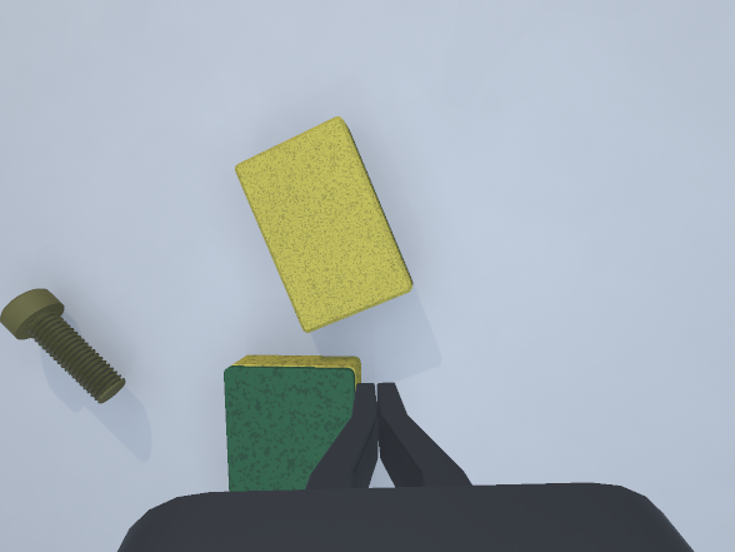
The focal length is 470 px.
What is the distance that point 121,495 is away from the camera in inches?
12.01

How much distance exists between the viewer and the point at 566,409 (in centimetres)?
26.7

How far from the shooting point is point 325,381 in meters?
0.249

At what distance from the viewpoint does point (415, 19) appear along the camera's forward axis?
26.1cm

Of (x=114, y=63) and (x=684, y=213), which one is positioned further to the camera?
(x=114, y=63)

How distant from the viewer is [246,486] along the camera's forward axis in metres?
0.259

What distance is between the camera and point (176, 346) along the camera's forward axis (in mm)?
292

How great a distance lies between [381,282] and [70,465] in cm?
24.7

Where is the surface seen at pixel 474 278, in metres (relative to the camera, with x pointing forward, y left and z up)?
(0.268, -0.061, -0.002)

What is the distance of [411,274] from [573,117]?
121 millimetres

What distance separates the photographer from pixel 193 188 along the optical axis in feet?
0.930

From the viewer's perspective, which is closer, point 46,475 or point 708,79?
point 708,79

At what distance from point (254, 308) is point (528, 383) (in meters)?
0.167

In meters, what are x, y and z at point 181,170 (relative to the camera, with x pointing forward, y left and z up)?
(0.283, 0.113, 0.063)

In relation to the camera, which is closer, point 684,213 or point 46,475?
point 684,213

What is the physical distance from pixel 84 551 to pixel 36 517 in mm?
40

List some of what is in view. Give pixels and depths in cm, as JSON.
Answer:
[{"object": "bolt", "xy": [60, 342], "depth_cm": 27.7}, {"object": "sponge", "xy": [324, 225], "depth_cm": 25.1}]

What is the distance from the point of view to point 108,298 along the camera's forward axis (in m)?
0.296
